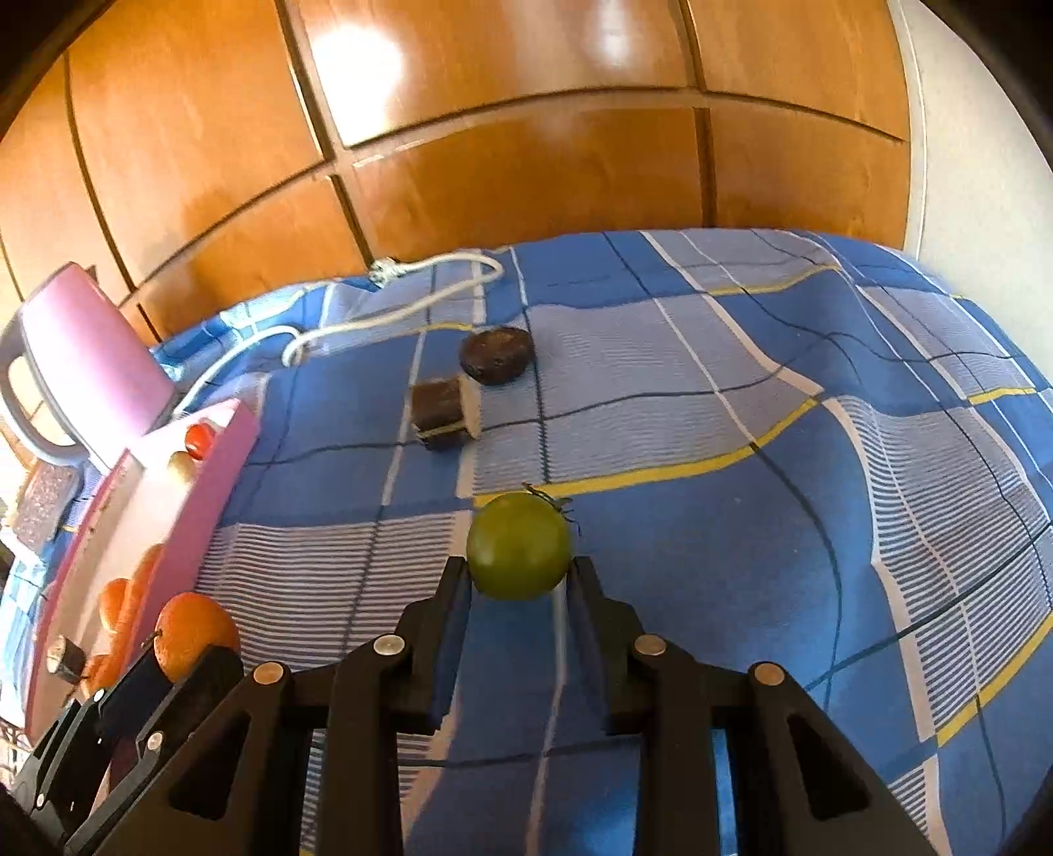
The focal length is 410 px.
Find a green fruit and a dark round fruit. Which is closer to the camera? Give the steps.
Green fruit: at (517, 539), depth: about 10.9 cm
Dark round fruit: at (499, 355), depth: about 21.9 cm
Comparison: 10.9 < 21.9
Closer to the camera: green fruit
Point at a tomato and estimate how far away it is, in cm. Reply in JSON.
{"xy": [199, 441], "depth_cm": 22.9}
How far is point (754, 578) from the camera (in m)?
0.119
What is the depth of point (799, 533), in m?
0.124
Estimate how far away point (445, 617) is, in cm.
8.8
